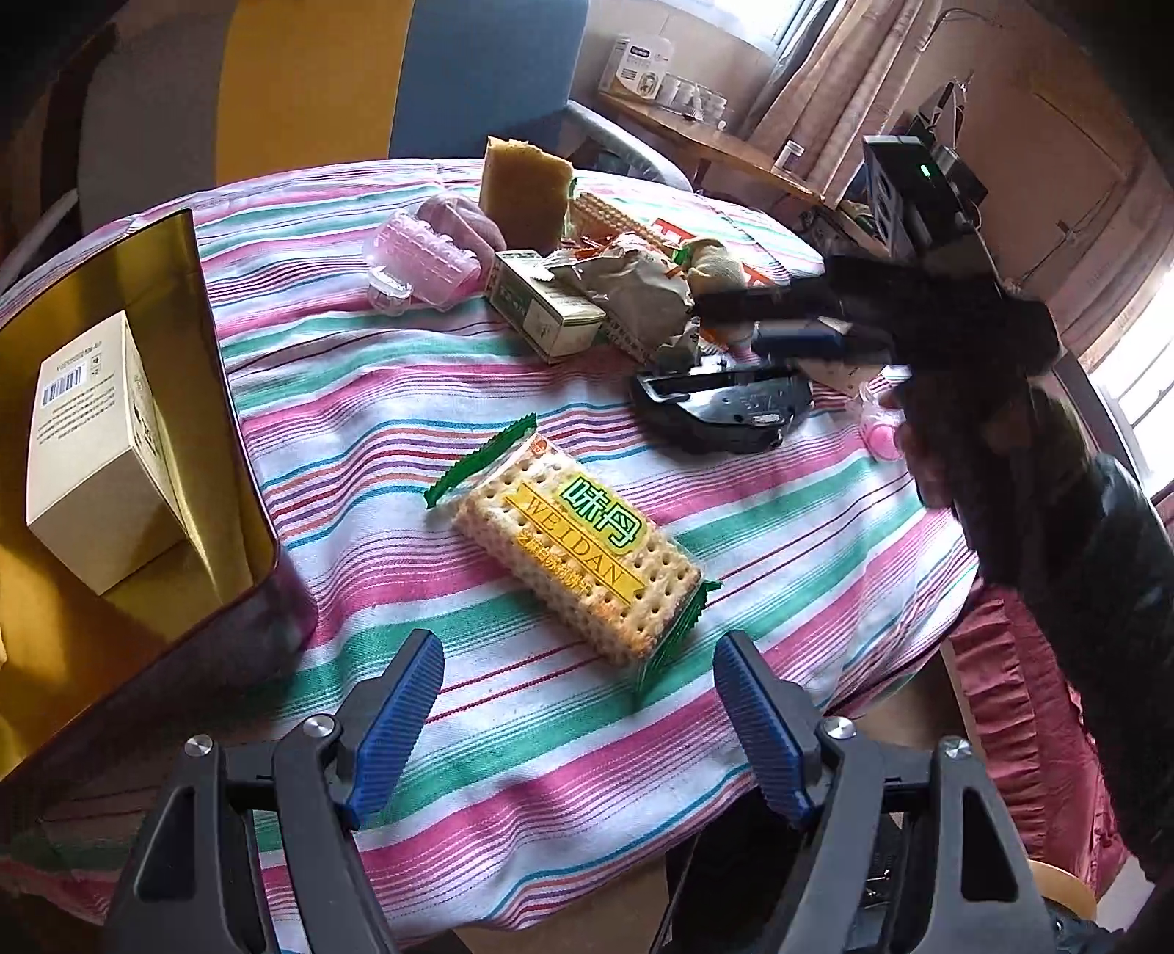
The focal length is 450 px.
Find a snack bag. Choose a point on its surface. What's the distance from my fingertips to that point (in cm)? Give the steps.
Where the fingertips would meet: at (575, 631), depth ~ 13.1 cm
Snack bag: at (596, 561), depth ~ 15.9 cm
Ahead = object depth - fingertip depth = 15.9 - 13.1 = 2.8 cm
Right of the fingertips ~ 0.7 cm
Down from the fingertips ~ -1.8 cm
Total distance = sqrt(ahead**2 + right**2 + down**2) = sqrt(2.8**2 + 0.7**2 + (-1.8)**2) = 3.4 cm
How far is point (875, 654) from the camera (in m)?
0.205
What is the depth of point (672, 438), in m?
0.225
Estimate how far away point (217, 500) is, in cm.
14.2
